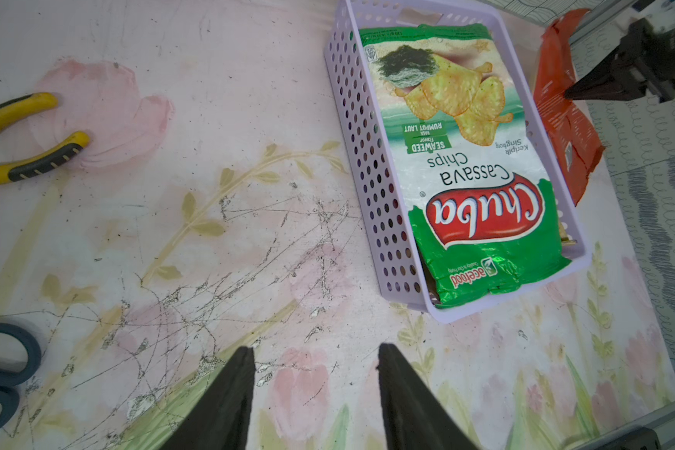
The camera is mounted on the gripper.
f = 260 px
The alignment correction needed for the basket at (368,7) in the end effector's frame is 6.3 cm to the right and 15.5 cm up.
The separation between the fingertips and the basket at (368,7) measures 36.2 cm.
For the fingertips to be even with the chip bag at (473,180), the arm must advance 18.8 cm.
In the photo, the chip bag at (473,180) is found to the right of the gripper.
